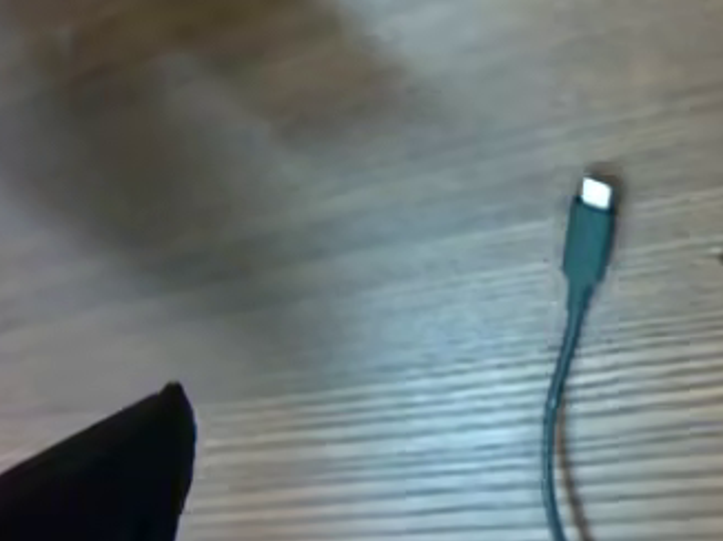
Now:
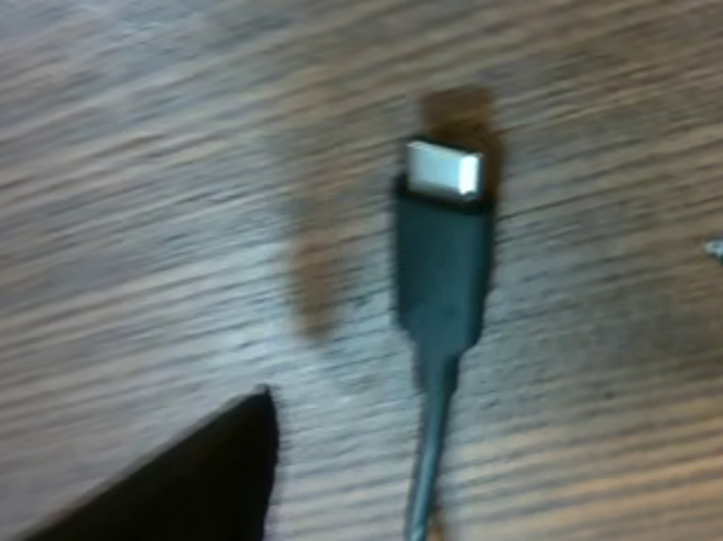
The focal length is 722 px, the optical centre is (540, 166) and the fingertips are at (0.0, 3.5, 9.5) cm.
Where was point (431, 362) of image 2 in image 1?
[574, 295]
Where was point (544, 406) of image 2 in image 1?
[627, 337]
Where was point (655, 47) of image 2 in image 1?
[688, 152]
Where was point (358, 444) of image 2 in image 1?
[527, 350]
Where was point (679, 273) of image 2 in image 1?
[700, 263]
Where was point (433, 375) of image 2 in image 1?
[575, 303]
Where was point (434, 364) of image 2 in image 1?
[576, 296]
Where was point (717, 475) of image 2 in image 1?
[722, 401]
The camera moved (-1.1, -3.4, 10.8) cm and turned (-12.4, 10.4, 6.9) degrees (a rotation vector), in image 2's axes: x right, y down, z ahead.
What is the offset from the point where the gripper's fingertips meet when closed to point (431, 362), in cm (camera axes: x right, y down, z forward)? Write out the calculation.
Match in image 1: (574, 295)
Lens distortion: small
With the camera's turn undone = (574, 295) rotated by (12.4, -10.4, -6.9) degrees = (448, 141)
Disparity in y = 141 - 362 = -221 px
Pixels from centre = 141 - 166 = -25 px
Depth = (focal length * move down - pixels from centre * move ahead) / disparity = (722 * (-3.4) - (-25) * 10.8) / (-221) = (-2454.8 - (-270)) / (-221) = -2184.8 / (-221) = 9.9 cm
Right of the camera = (x - centre x) * depth / focal length = (431 - 540) * 9.9 / 722 = -1.5 cm
Down from the camera = (y - centre y) * depth / focal length = (362 - 166) * 9.9 / 722 = 2.7 cm
Offset = (right, down, depth) - fingertips = (-1.5, 2.7, 9.9) - (0.0, 3.5, 9.5) = (-1.5, -0.8, 0.4) cm
Between the fingers? maybe
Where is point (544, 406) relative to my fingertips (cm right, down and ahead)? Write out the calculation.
Match in image 1: (627, 337)
Lens distortion: small
With the camera's turn undone = (627, 337) rotated by (12.4, -10.4, -6.9) degrees = (505, 174)
Disparity in y = 174 - 406 = -232 px
Pixels from centre = 174 - 166 = 8 px
Depth = (focal length * move down - pixels from centre * move ahead) / disparity = (722 * (-3.4) - 8 * 10.8) / (-232) = (-2454.8 - 86.4) / (-232) = -2541.2 / (-232) = 11.0 cm
Right of the camera = (x - centre x) * depth / focal length = (544 - 540) * 11.0 / 722 = 0.1 cm
Down from the camera = (y - centre y) * depth / focal length = (406 - 166) * 11.0 / 722 = 3.7 cm
Offset = (right, down, depth) - fingertips = (0.1, 3.7, 11.0) - (0.0, 3.5, 9.5) = (0.1, 0.2, 1.5) cm
Between the fingers? maybe
